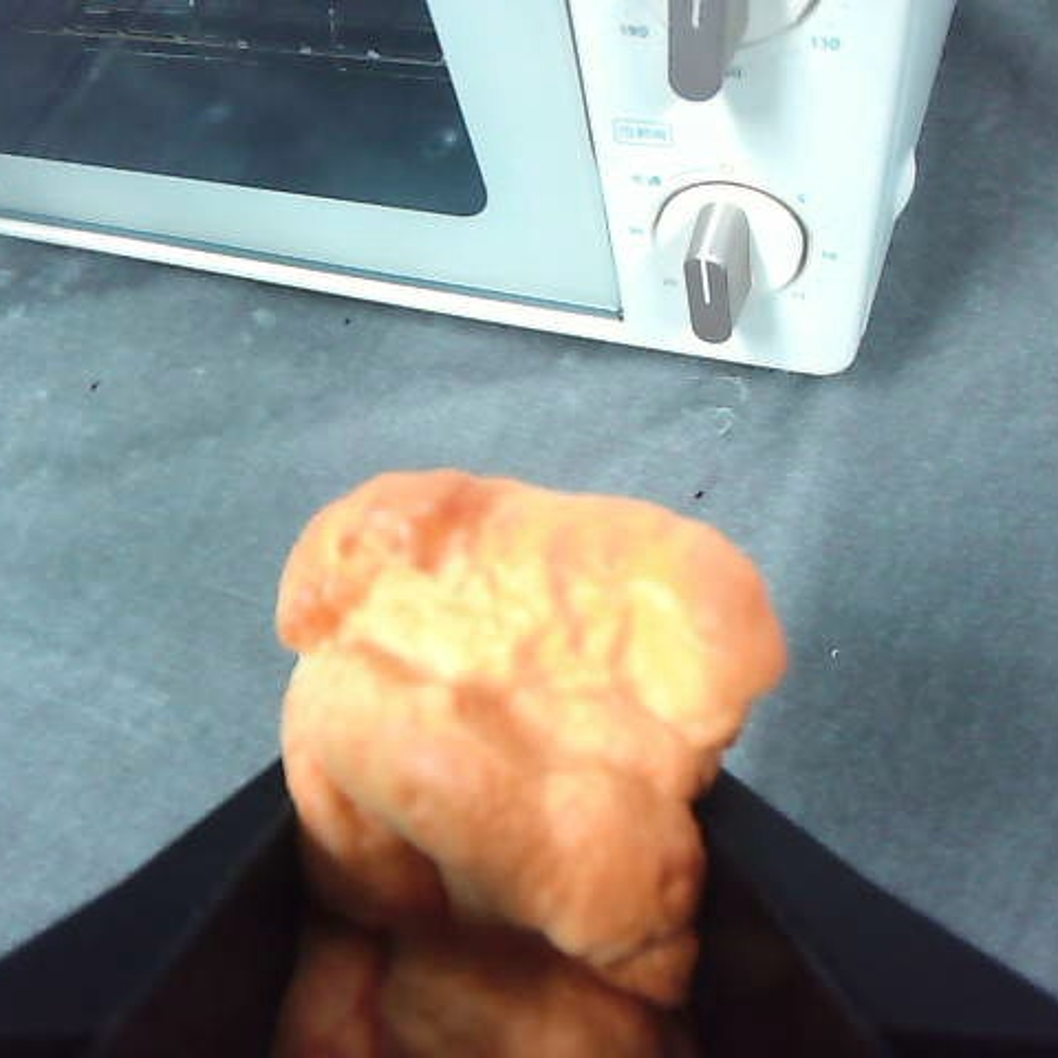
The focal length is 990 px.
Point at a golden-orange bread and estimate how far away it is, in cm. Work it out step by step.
Pixel: (525, 686)
Edges: (453, 918), (567, 497)
Size in pixels = sqrt((567 - 453)^2 + (918 - 497)^2) = 436 px
True size: about 4.0 cm
Depth = focal length * true size / size in pixels = 990 * 4.0 / 436 = 9.1 cm
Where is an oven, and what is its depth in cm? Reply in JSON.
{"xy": [316, 131], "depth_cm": 38.4}
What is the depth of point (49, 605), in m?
0.339
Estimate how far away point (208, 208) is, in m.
0.325
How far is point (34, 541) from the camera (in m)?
0.352
